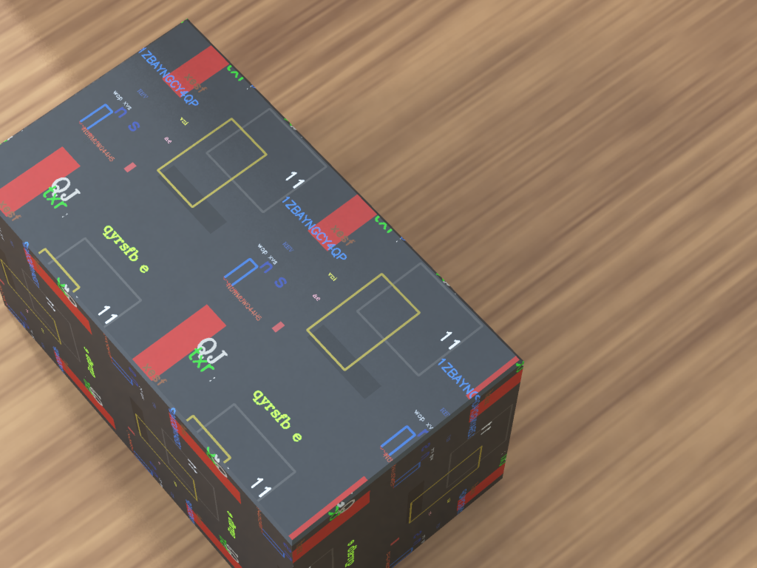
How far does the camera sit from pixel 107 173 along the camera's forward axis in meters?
0.469

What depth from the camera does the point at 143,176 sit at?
18.47 inches

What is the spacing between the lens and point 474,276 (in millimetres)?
539

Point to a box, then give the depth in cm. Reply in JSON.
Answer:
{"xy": [248, 317], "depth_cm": 45.2}

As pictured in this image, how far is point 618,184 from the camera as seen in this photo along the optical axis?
0.553m

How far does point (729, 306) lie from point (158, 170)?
16.4cm

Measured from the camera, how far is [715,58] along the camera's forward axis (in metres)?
0.573

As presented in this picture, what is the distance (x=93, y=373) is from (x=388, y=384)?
85 mm

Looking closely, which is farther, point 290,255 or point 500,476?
point 500,476

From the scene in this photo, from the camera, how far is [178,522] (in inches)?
19.86

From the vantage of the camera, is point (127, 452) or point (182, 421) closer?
point (182, 421)

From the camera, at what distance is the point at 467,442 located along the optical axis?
465 millimetres

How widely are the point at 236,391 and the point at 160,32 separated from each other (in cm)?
16.5

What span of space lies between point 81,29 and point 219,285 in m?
0.147

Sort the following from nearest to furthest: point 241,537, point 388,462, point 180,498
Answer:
point 388,462
point 241,537
point 180,498

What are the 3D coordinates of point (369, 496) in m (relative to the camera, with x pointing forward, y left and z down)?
(0.441, 0.002, 0.047)

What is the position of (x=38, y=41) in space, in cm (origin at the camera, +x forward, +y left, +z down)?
(57.2, 9.8, -7.0)

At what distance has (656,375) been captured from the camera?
1.725 feet
